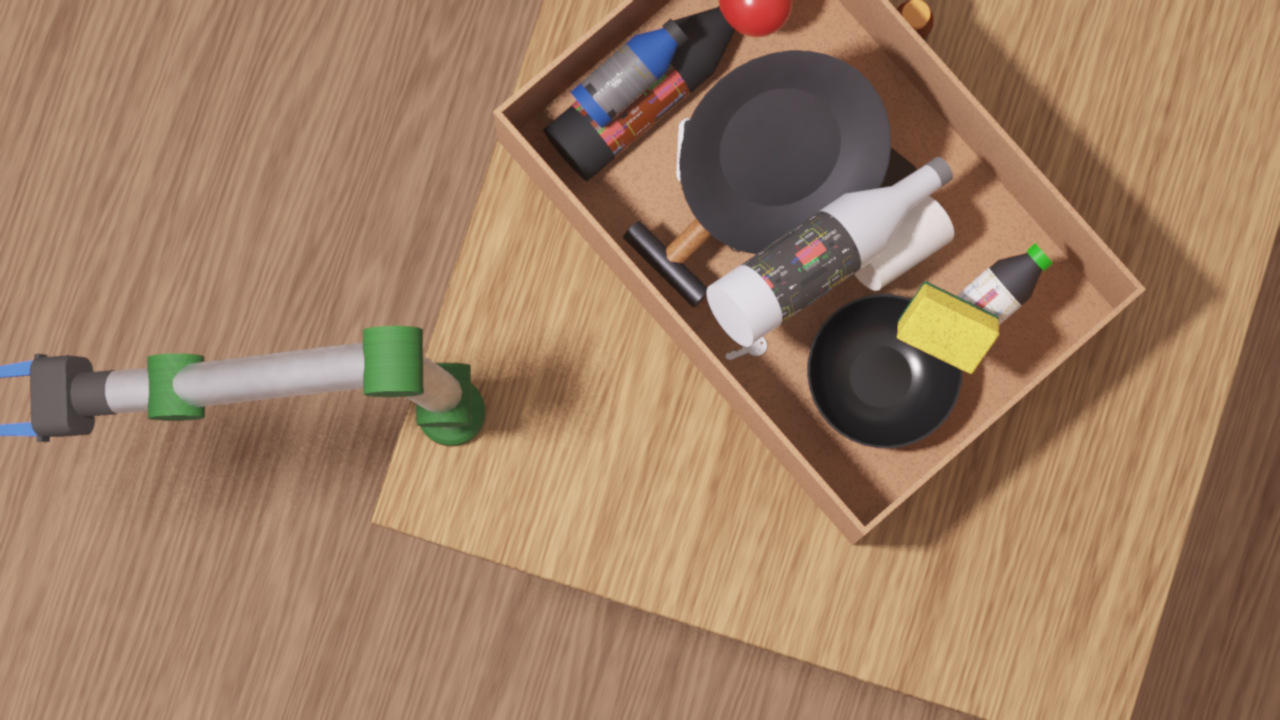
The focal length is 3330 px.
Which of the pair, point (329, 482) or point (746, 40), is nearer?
point (746, 40)

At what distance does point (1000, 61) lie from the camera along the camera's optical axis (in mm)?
3742

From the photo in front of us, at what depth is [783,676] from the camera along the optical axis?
177.50 inches

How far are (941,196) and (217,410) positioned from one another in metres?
1.256

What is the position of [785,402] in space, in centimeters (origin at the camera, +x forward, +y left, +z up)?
(369.0, -16.1, -4.7)

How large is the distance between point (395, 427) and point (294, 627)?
0.304 metres

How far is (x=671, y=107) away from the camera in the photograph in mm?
3682

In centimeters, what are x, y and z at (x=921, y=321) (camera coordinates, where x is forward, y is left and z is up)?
(353.8, -29.9, 4.1)

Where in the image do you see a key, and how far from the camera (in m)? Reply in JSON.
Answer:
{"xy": [751, 350], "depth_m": 3.693}

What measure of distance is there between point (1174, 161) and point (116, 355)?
5.136 ft

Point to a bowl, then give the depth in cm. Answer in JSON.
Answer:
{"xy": [878, 376], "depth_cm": 369.1}

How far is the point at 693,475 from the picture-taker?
12.082 ft

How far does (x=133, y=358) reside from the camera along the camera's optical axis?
14.929ft

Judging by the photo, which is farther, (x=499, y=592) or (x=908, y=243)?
(x=499, y=592)

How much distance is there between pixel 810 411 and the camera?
145.26 inches

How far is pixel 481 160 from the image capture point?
180.63 inches

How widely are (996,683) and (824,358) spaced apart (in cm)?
40.4

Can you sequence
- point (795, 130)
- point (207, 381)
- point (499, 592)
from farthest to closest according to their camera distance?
point (499, 592)
point (795, 130)
point (207, 381)

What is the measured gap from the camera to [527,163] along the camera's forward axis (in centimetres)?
364.0
